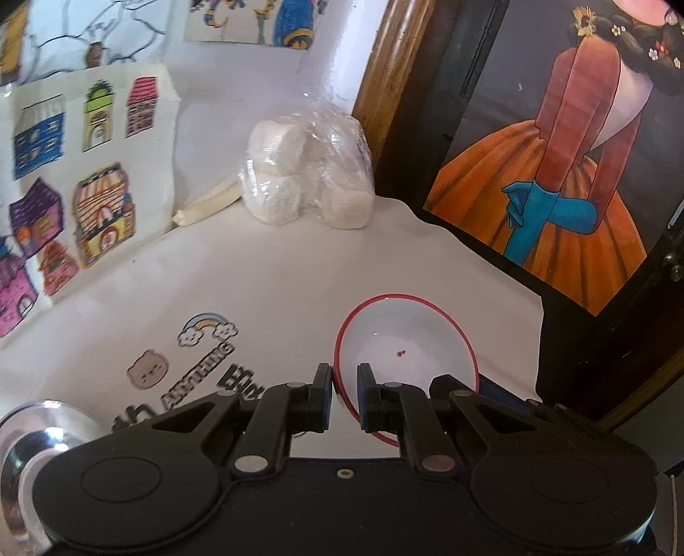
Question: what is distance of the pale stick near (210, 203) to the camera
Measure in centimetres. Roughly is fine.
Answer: about 39 centimeters

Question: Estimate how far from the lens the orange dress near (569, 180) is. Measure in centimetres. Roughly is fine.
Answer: about 57 centimeters

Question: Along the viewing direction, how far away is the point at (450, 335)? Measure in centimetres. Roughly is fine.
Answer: about 18 centimeters

